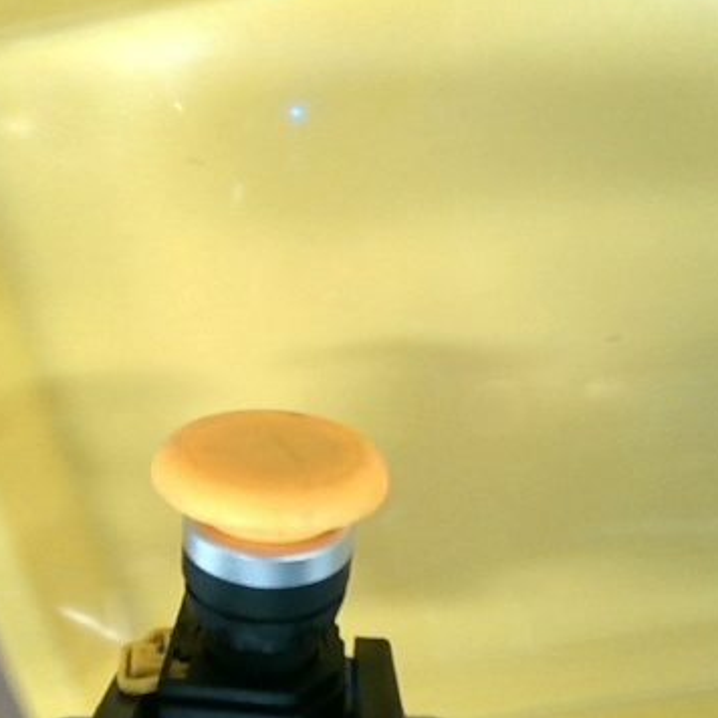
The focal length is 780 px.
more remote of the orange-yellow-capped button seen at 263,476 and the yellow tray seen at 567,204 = The yellow tray.
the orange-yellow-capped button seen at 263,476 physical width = 3.9 cm.
